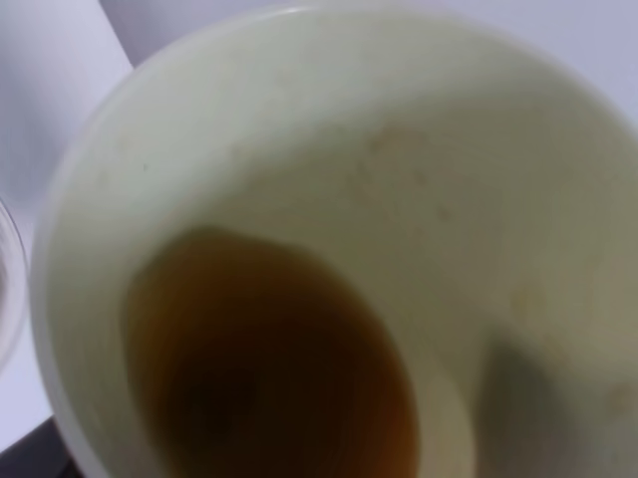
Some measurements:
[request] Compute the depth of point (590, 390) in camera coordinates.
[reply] Around 0.095 m.
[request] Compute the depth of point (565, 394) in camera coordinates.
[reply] Around 0.100 m.
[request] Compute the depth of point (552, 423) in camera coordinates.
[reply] Around 0.104 m.
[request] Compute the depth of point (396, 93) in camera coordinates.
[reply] Around 0.105 m.
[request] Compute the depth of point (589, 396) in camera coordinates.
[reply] Around 0.094 m.
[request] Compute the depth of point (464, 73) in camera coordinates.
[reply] Around 0.101 m.
